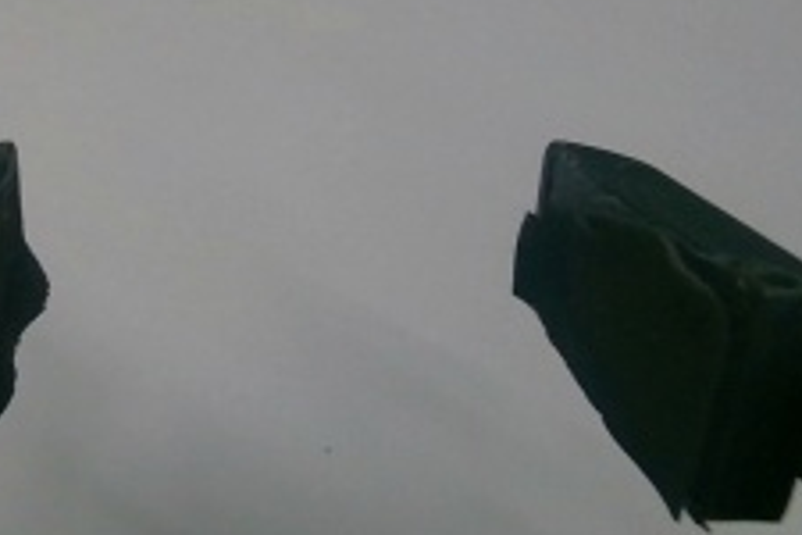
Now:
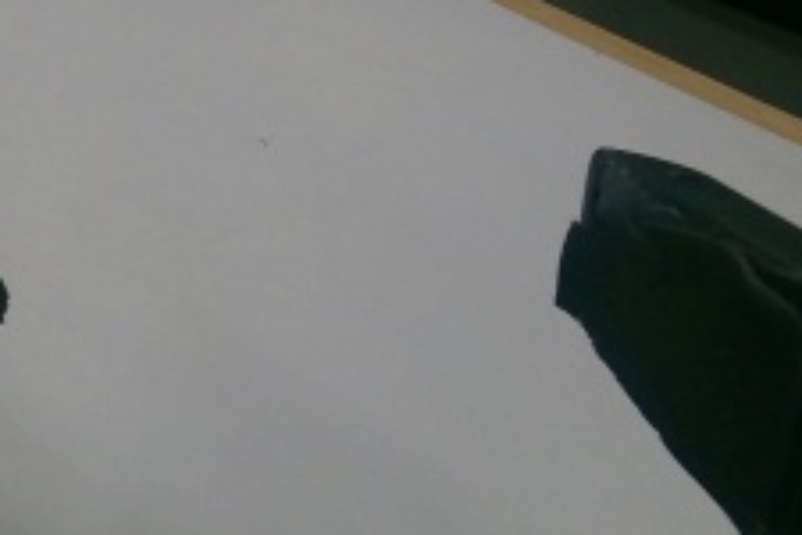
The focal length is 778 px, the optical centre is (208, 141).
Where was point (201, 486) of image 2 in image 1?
[152, 227]
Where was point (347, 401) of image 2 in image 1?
[296, 159]
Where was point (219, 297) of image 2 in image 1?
[174, 84]
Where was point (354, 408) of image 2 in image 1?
[302, 164]
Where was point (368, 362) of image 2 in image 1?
[319, 128]
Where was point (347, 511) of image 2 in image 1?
[291, 242]
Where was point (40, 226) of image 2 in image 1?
[3, 36]
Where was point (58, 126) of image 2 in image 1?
out of view
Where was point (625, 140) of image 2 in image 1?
out of view
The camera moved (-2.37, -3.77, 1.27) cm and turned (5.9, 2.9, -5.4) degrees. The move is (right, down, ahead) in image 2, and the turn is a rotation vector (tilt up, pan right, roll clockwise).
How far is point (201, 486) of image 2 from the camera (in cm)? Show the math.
Match in image 1: (152, 227)
Lens distortion: small
With the camera's turn undone = (152, 227) rotated by (-5.9, -2.9, 5.4) degrees = (99, 302)
Parallax in y = 302 - 486 = -184 px
Pixels from centre = 302 - 141 = 161 px
Depth = (focal length * move down - pixels from centre * move ahead) / parallax = (778 * (-3.77) - 161 * 1.27) / (-184) = (-2933.06 - 204.47) / (-184) = -3137.53 / (-184) = 17.1 cm
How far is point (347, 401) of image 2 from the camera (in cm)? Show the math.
Match in image 1: (296, 159)
Lens distortion: small
With the camera's turn undone = (296, 159) rotated by (-5.9, -2.9, 5.4) degrees = (251, 246)
Parallax in y = 246 - 401 = -155 px
Pixels from centre = 246 - 141 = 105 px
Depth = (focal length * move down - pixels from centre * move ahead) / parallax = (778 * (-3.77) - 105 * 1.27) / (-155) = (-2933.06 - 133.35) / (-155) = -3066.41 / (-155) = 19.8 cm
